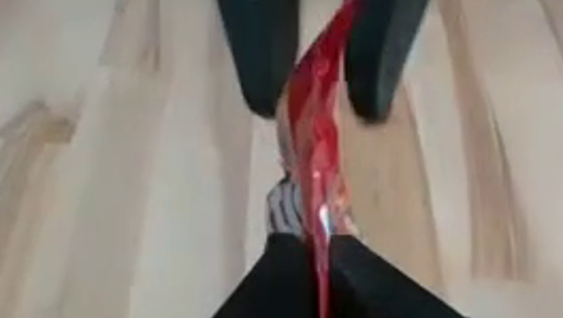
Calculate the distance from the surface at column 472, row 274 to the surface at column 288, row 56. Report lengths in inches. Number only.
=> 8.5
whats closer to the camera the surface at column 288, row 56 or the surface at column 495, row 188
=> surface at column 288, row 56
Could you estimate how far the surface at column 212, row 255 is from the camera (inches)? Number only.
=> 11.9
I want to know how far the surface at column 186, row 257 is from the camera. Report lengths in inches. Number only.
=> 11.8
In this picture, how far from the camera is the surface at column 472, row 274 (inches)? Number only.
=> 12.0
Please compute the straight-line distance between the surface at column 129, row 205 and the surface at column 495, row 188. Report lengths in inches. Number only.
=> 6.9
